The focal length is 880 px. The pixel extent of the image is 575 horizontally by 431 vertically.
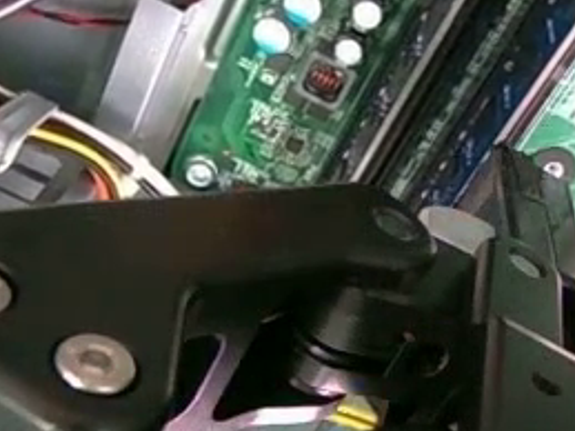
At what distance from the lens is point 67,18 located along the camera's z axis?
0.730 feet

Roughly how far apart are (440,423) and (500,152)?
80 millimetres

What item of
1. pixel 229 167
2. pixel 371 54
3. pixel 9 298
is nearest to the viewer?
pixel 9 298

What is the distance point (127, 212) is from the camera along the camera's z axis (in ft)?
0.317

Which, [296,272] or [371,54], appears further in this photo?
[371,54]

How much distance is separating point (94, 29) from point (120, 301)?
153 mm

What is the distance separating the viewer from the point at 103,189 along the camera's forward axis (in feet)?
0.675

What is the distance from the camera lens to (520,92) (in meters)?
0.183

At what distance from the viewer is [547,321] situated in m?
0.105

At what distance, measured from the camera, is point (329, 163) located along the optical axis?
21.5 centimetres

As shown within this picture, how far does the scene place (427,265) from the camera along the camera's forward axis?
115mm

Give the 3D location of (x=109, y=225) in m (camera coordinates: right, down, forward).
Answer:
(-0.018, 0.001, 0.094)

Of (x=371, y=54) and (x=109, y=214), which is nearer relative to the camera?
(x=109, y=214)

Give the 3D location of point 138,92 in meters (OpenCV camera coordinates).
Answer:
(-0.034, -0.029, 0.222)

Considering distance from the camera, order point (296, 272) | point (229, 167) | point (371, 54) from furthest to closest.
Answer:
point (229, 167)
point (371, 54)
point (296, 272)

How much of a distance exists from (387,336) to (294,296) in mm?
14

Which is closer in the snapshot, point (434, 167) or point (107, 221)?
point (107, 221)

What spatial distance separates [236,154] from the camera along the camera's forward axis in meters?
0.221

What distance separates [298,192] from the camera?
0.370 feet

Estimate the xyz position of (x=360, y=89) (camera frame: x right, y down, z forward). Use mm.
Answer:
(17, -28, 200)

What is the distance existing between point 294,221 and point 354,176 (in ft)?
0.286

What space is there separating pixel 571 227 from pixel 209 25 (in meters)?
0.107

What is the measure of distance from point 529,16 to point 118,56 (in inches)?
3.78
